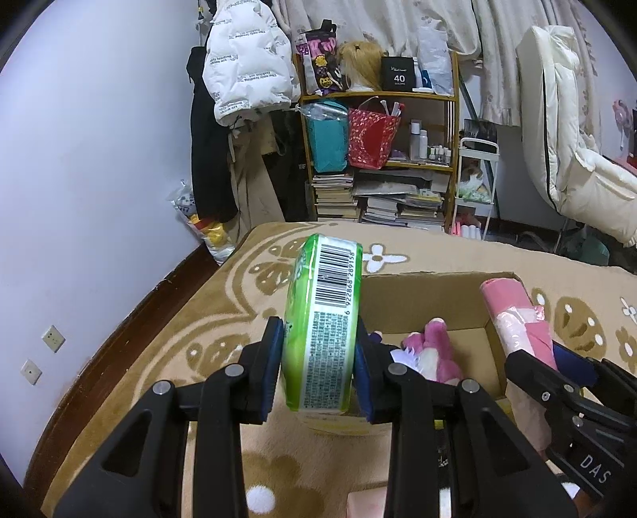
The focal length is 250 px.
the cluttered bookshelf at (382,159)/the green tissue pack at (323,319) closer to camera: The green tissue pack.
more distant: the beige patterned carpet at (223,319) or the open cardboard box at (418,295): The beige patterned carpet.
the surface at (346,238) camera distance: 21 inches.
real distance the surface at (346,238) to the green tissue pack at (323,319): 18 inches.
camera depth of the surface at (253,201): 45 inches.
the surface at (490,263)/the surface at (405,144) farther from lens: The surface at (405,144).
